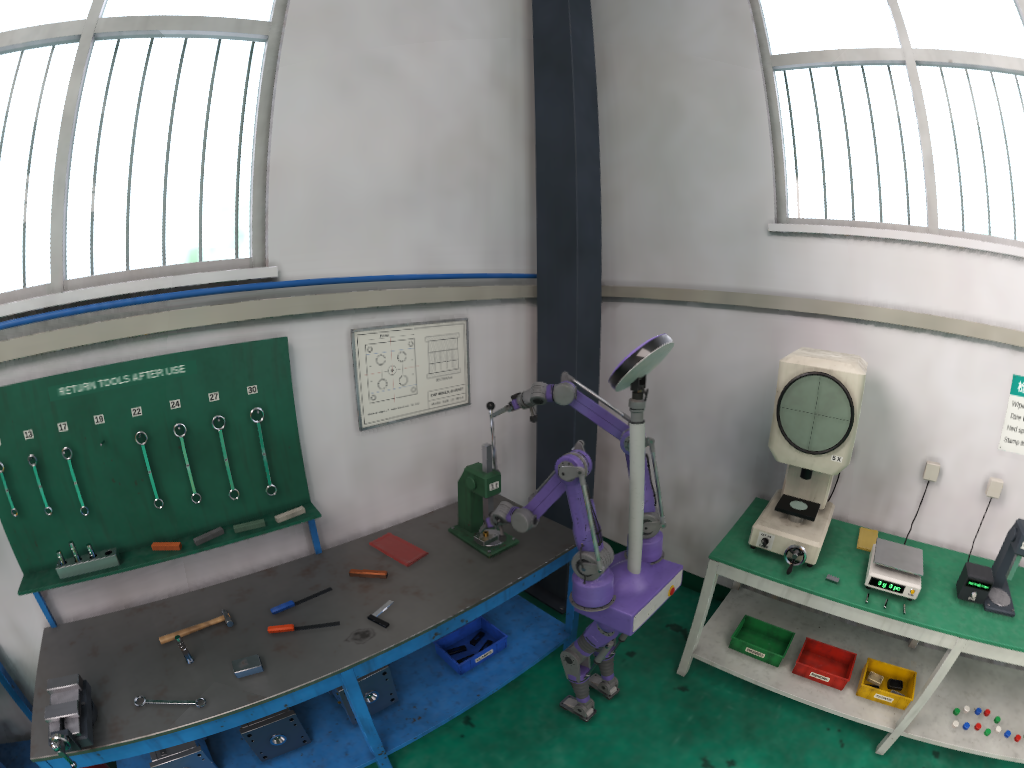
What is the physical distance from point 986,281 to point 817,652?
6.538 ft

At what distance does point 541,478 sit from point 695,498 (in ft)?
3.192

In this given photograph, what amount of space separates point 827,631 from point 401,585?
2265mm

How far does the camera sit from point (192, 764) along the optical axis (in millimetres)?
898

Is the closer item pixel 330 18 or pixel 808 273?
pixel 330 18

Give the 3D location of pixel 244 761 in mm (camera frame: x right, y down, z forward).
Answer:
(-1096, 1547, 1084)

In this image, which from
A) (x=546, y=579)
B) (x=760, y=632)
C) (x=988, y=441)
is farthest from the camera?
(x=546, y=579)

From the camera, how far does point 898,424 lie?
5.086 feet

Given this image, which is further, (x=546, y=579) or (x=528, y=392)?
(x=546, y=579)

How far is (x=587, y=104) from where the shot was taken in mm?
1956

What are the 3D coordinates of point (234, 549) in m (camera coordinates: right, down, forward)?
(-1.160, 0.692, 1.496)

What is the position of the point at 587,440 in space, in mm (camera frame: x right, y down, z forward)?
(414, 310, 2375)

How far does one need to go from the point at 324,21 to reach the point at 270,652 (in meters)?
2.472

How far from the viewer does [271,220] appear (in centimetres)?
143.0

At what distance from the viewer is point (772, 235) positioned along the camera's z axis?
1.904 metres

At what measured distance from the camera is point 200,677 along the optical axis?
938 mm

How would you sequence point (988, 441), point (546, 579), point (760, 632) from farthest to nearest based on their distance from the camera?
1. point (546, 579)
2. point (760, 632)
3. point (988, 441)

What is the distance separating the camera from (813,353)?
1.581 meters

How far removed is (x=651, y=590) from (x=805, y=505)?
0.881 meters

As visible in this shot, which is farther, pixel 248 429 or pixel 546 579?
pixel 546 579

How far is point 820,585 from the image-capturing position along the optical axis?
4.461ft

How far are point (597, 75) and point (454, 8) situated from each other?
1.133 m

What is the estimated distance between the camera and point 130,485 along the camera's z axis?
114.0 cm
